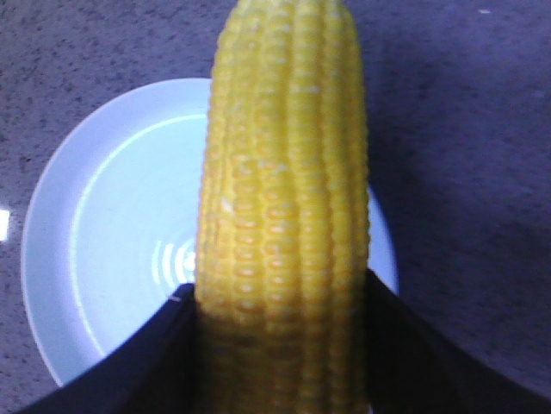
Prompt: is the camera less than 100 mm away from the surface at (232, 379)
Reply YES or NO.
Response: YES.

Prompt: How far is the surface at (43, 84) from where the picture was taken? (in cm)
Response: Depth: 25 cm.

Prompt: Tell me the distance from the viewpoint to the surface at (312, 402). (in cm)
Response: About 9 cm from the camera.

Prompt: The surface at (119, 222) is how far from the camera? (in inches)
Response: The surface at (119, 222) sits about 9 in away.

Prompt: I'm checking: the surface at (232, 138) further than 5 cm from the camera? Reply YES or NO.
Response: YES.

